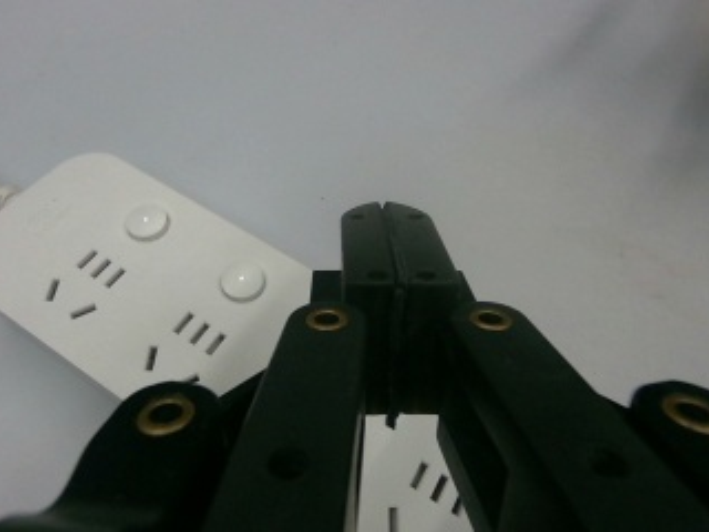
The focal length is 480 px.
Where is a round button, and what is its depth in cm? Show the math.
Pixel: (244, 278)
Edges: (220, 282), (264, 282)
Span in pixels = 264 − 220 = 44 px
Real span ≈ 1.4 cm
Distance from the camera = focal length × real span / span in pixels = 480 × 1.4 / 44 = 15.3 cm
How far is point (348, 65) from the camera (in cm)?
26.9
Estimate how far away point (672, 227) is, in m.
0.224
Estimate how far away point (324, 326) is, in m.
0.075
